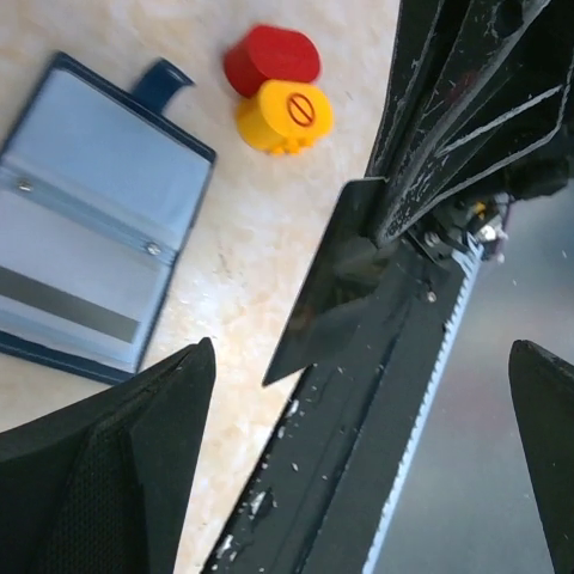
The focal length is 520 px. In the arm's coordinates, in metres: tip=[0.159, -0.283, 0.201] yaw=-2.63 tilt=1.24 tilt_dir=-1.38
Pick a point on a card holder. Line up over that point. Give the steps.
Card holder: pixel (47, 286)
Where the gripper would land: (130, 383)
Gap right in the picture ≈ -0.049 m
Gap up in the picture ≈ 0.045 m
Picture right, in the arm's axes = (cos(yaw), sin(yaw)) = (cos(-2.63), sin(-2.63)) = (-0.872, -0.490)
Picture up, in the arm's axes = (-sin(yaw), cos(yaw)) = (0.490, -0.872)
Move = gap right × picture right + gap up × picture up = -0.049 × (-0.872, -0.490) + 0.045 × (0.490, -0.872) = (0.065, -0.015) m
Goal = tip + move = (0.159, -0.283) + (0.065, -0.015) = (0.224, -0.298) m
Length of the move = √(0.065² + (-0.015)²) = 0.067 m
Lined up before moving (within 0.02 m)? 0.067 ≥ 0.02, so no
